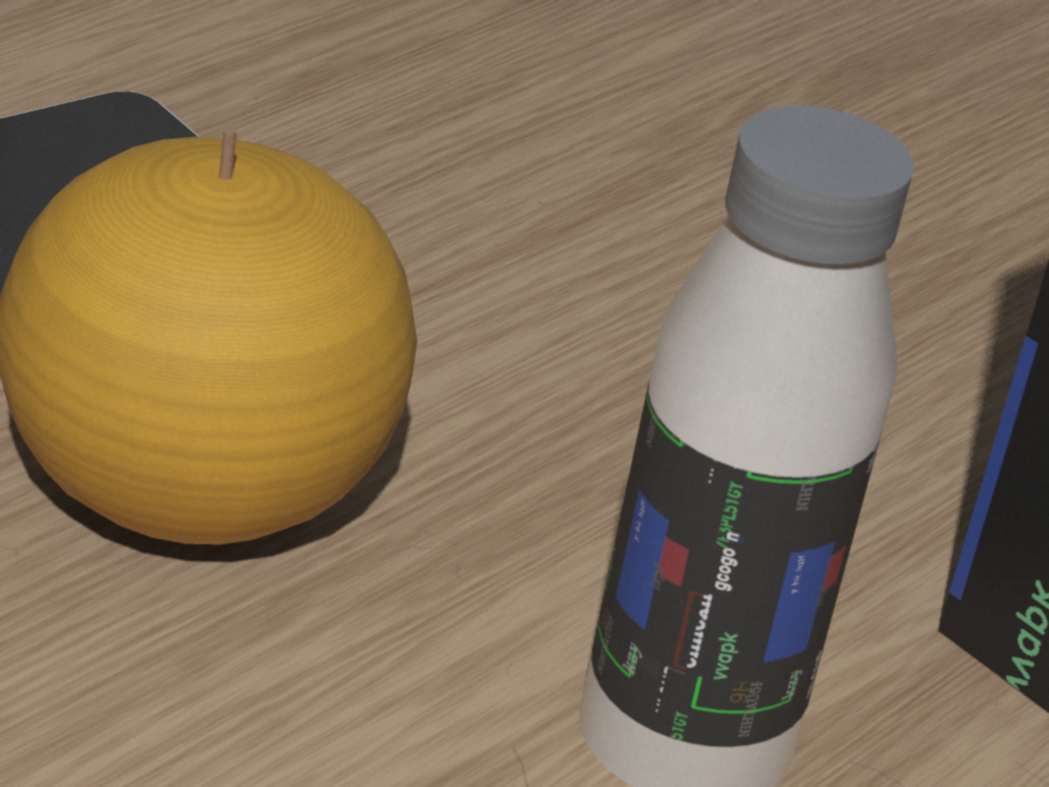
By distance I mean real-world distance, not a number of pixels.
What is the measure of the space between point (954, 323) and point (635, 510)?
0.648ft

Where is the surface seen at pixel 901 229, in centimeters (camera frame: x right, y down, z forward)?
(9.5, -4.1, 73.7)

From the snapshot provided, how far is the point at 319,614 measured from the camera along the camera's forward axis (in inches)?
22.85

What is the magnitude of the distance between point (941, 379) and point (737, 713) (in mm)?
168

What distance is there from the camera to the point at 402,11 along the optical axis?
31.17 inches

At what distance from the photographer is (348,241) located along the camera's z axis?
1.849ft

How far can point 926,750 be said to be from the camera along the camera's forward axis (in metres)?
0.574

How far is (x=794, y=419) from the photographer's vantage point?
1.641 ft

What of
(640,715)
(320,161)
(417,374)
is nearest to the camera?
(640,715)

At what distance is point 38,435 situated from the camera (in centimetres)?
56.5

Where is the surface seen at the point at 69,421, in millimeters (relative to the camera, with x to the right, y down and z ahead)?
(-86, 5, 555)

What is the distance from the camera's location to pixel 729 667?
0.532m

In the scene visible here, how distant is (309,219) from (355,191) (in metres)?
0.153

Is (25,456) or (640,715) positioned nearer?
(640,715)

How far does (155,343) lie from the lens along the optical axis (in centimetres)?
54.4

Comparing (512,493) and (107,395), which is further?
(512,493)
